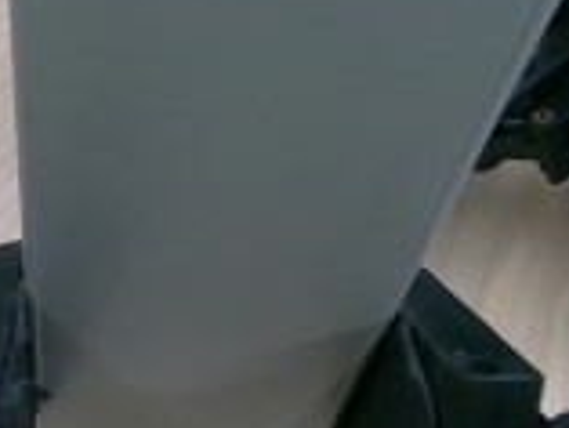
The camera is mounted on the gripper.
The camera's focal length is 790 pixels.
Compute the depth of pixel [335, 389] in camera coordinates. [centimeters] A rough figure will do.
Answer: 9
Please determine how far apart pixel [335, 389] and pixel [487, 273] are. [centimeters] A rough figure will do.
Answer: 24
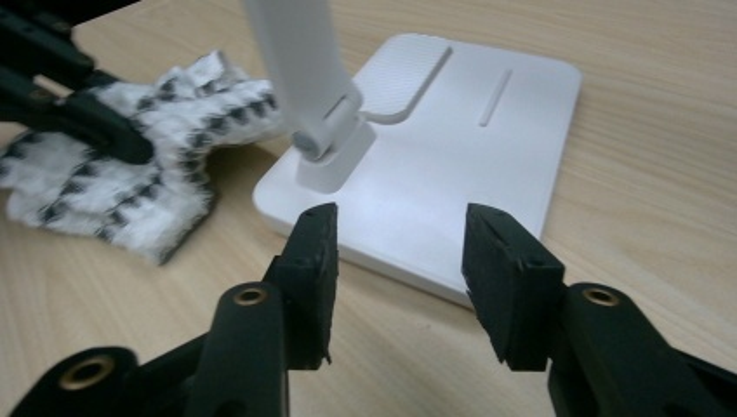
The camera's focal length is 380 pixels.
Compute the depth of pixel [569, 324] in camera coordinates. [centimeters] A rough figure will do.
Answer: 6
Please determine how far apart pixel [247, 58] and pixel [153, 106] are. [centimeters] A rough figure will do.
Answer: 14
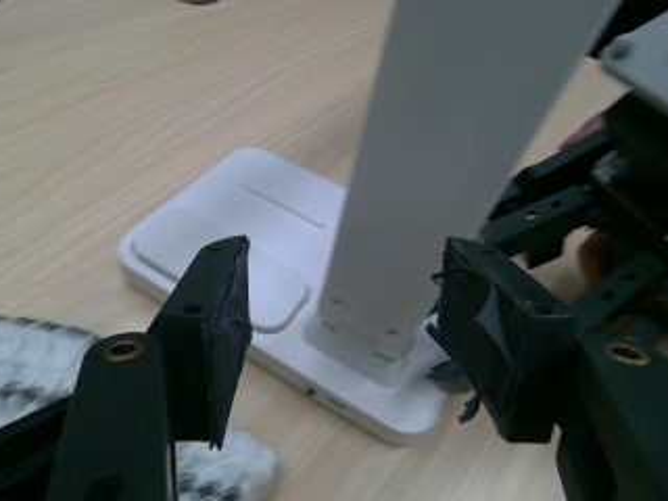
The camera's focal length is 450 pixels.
Compute the depth of pixel [326, 472] in camera coordinates. [centimeters] A rough figure will do.
Answer: 18
Please determine how far apart pixel [326, 466] and pixel [245, 186] are. [centimeters] A rough figure will do.
Answer: 15
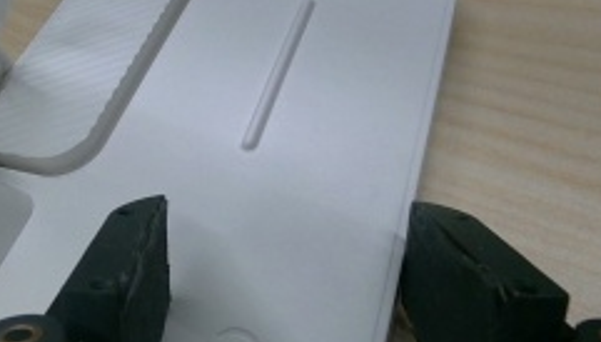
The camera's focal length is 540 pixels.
Compute the depth of pixel [597, 121] in camera coordinates. [centimeters] A rough figure will do.
Answer: 14
Please determine how far apart pixel [589, 238] and pixel [597, 121] are. [centimeters] A rough figure will do.
Answer: 3
